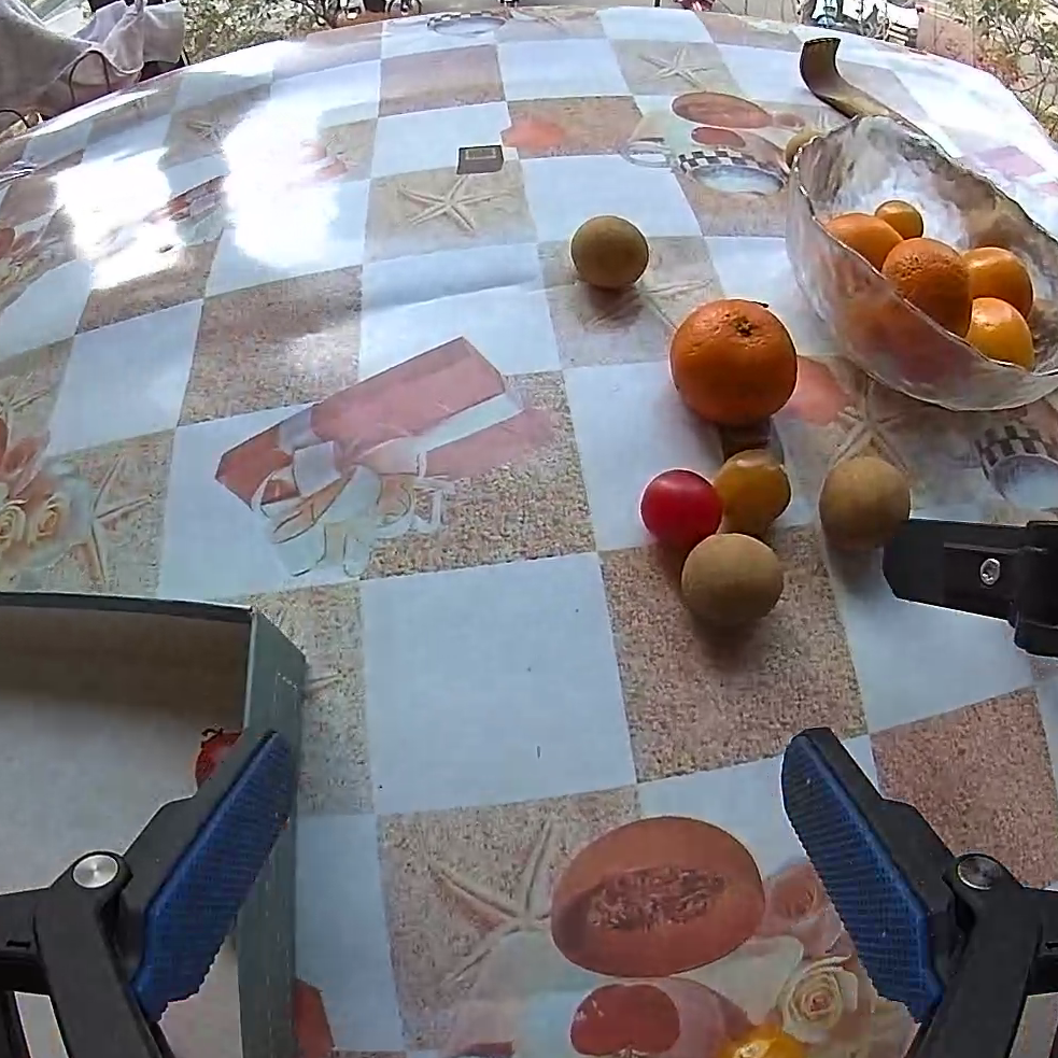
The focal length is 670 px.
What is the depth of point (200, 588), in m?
0.18
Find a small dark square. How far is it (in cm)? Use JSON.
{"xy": [480, 159], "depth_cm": 25.8}
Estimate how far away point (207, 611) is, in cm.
14.2
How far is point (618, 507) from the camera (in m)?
0.19
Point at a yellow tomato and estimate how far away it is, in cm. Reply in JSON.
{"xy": [752, 493], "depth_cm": 17.2}
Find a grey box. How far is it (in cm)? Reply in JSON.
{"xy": [26, 676], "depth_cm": 16.2}
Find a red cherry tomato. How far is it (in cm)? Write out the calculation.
Position in the image: (679, 509)
Edges: (647, 530), (712, 486)
Apparent size = sqrt((712 - 647)^2 + (530 - 486)^2) = 78 px
Real size: about 2.1 cm
Distance from the camera = focal length * real size / apparent size = 670 * 2.1 / 78 = 18.0 cm
